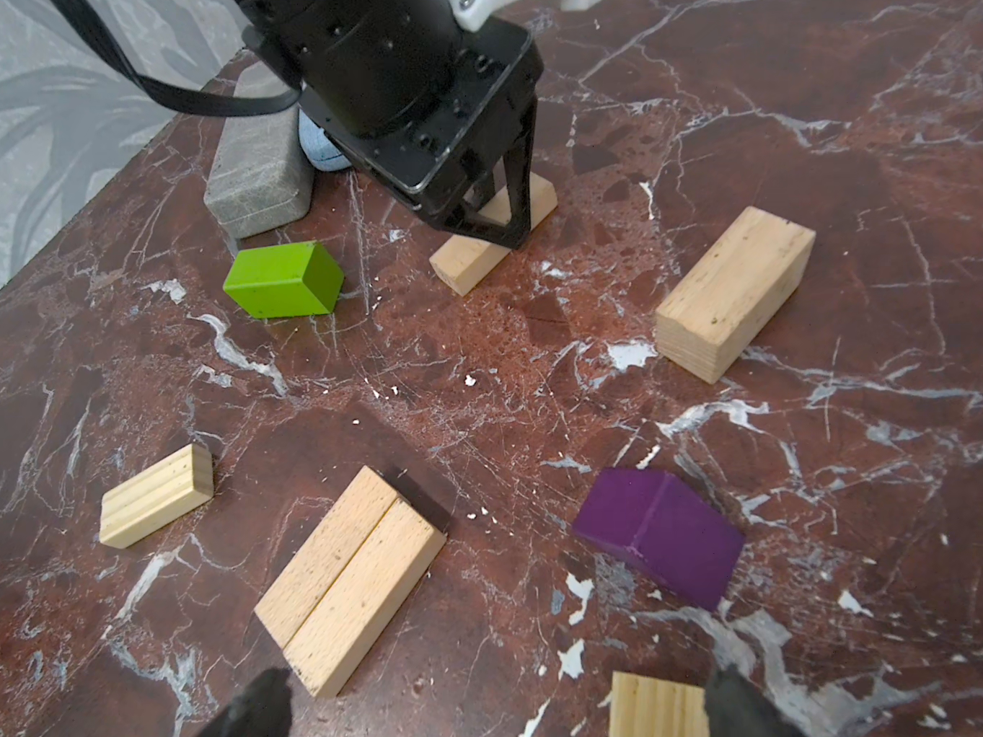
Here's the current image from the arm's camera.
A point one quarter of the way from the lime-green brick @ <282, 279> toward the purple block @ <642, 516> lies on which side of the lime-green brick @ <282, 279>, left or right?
Right
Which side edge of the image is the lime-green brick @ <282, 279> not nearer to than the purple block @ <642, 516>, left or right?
Right
